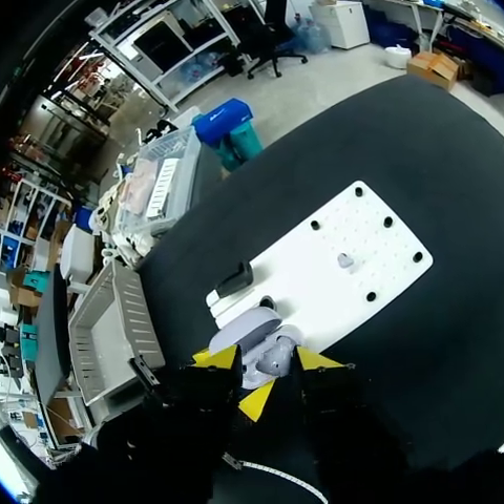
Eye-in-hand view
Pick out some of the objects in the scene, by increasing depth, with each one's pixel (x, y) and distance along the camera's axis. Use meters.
- small gray plastic part: [253, 326]; 0.112 m
- white perforated board: [348, 260]; 0.239 m
- small gray plastic part: [344, 261]; 0.240 m
- gray plastic basket: [112, 324]; 0.449 m
- clear plastic bin: [184, 145]; 0.663 m

